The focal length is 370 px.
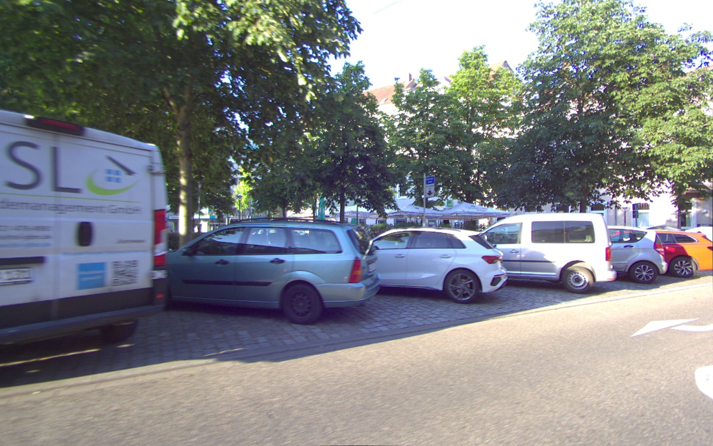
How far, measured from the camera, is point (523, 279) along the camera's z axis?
10.0 meters

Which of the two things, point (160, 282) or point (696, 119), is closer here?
point (160, 282)

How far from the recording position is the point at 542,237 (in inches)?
405

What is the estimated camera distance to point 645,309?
6.73 m

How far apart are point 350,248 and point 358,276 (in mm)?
415

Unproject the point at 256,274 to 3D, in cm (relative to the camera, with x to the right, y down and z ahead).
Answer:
(-153, 69, 545)

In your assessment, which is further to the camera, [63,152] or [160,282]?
[160,282]

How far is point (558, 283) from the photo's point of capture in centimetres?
932

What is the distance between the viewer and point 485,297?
291 inches

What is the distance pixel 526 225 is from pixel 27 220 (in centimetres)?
910

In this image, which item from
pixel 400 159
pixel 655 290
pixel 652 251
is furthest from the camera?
pixel 400 159

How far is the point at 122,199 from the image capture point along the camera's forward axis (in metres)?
3.74

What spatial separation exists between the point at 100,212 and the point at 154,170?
677 mm

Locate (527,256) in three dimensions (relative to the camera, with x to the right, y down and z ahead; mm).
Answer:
(4102, 719, 8889)

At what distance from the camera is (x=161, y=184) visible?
407cm

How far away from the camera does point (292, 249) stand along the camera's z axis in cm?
544

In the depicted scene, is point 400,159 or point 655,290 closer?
point 655,290

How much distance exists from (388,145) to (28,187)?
1589cm

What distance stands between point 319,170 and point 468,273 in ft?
39.0

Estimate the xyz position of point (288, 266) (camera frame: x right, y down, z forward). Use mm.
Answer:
(-1044, 582, 5401)

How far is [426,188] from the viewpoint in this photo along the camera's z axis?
1309 cm

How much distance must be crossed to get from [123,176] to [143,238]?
0.64 meters

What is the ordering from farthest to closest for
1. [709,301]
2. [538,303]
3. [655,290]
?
[655,290] → [709,301] → [538,303]
